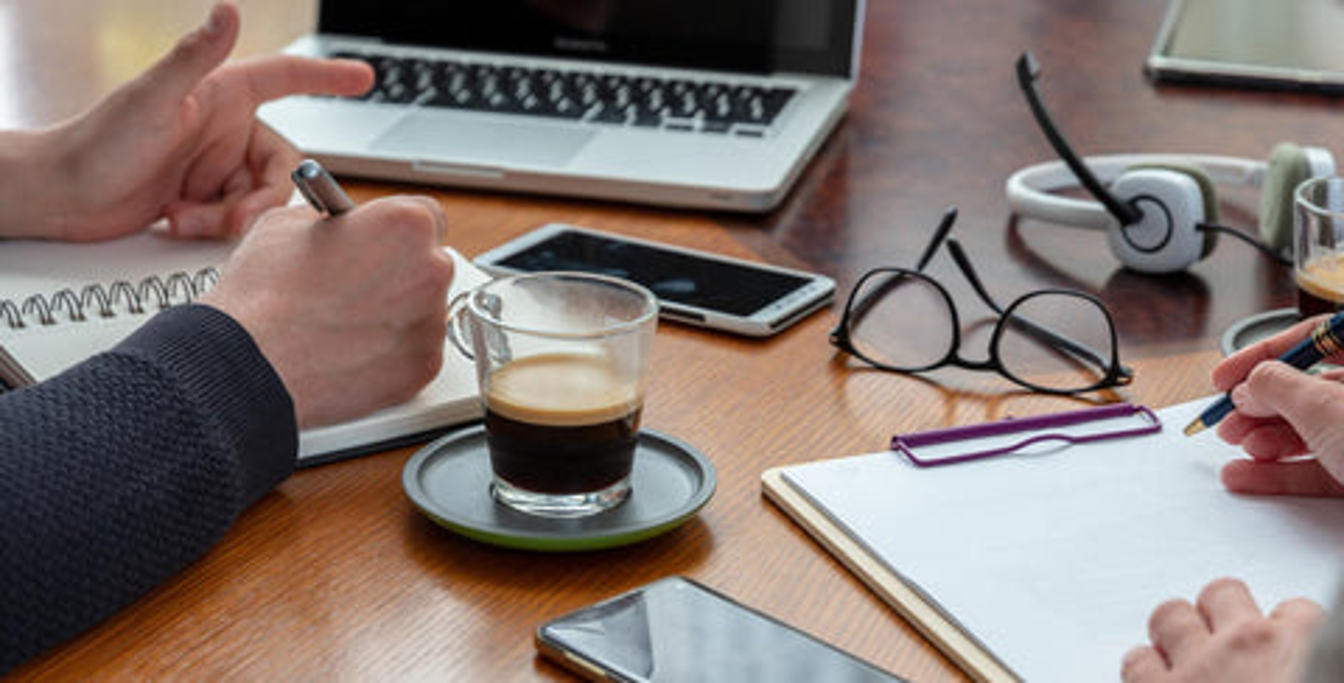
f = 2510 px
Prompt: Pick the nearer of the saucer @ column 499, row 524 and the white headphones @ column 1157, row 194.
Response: saucer

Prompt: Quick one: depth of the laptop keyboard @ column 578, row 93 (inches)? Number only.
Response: 53.7

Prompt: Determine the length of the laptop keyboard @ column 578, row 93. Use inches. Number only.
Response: 9.5

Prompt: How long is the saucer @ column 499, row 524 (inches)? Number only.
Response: 4.4

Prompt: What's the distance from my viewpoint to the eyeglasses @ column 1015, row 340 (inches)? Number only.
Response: 42.9

